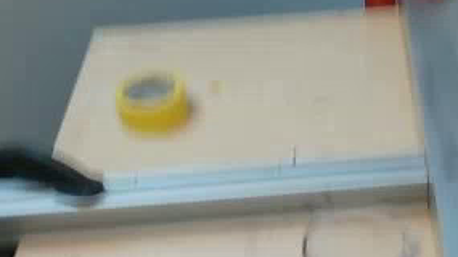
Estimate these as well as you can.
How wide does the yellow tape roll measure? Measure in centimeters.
5.5 centimetres
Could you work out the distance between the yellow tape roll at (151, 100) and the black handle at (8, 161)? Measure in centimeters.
13.1 centimetres
